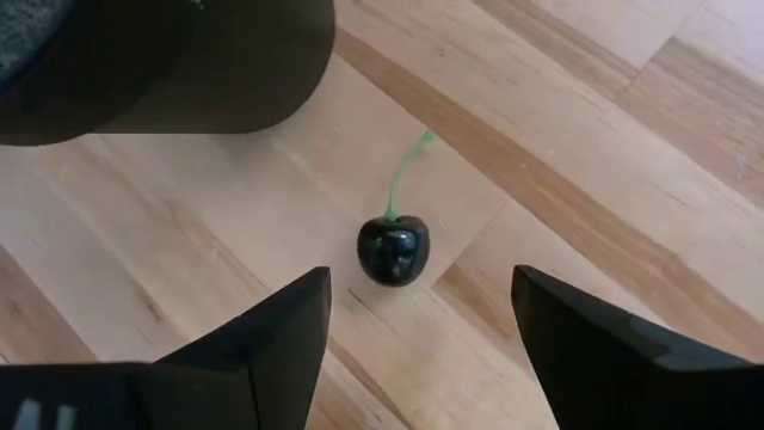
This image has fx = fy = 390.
In 3D, how far are the fingertips from the cherry at (392, 249) in cm? Number only.

2.1

